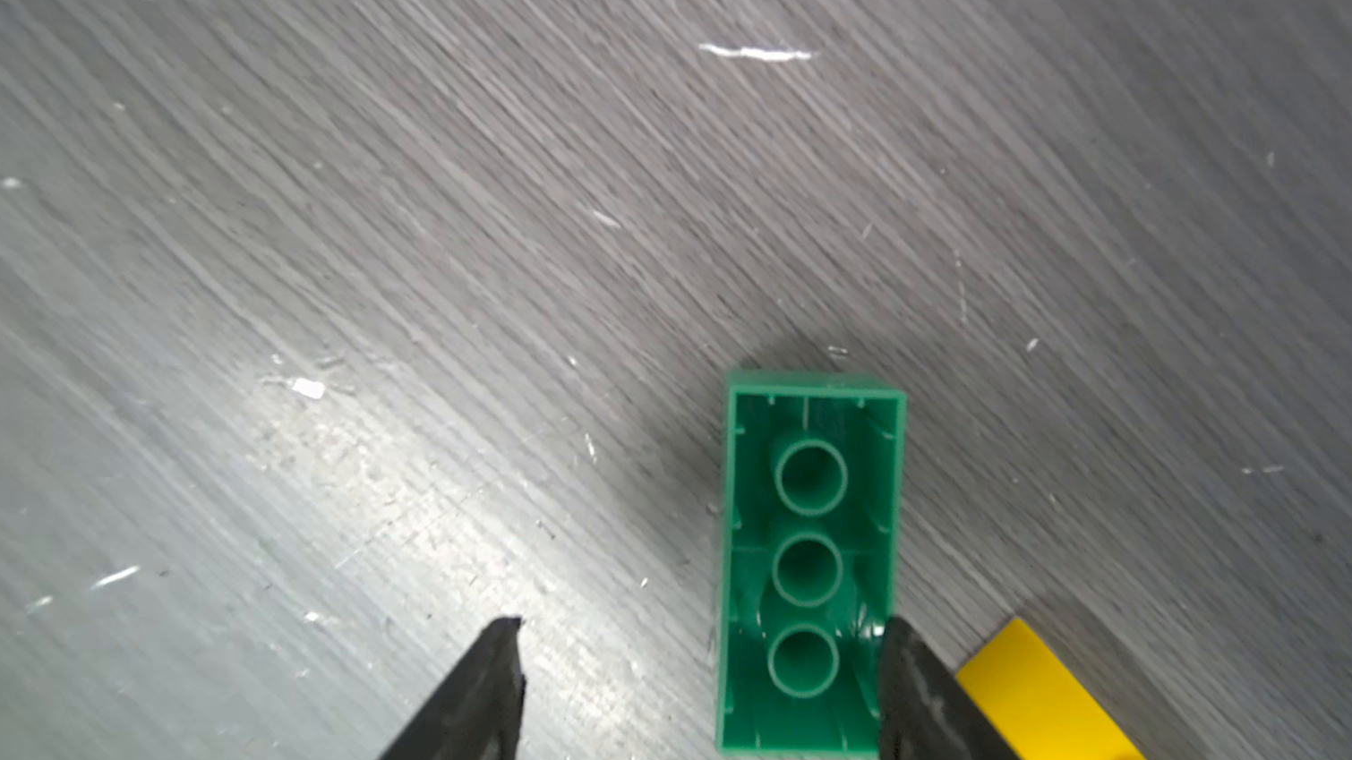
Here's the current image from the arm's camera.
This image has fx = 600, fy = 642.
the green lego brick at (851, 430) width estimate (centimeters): 3.3
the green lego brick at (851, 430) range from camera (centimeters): 12.2
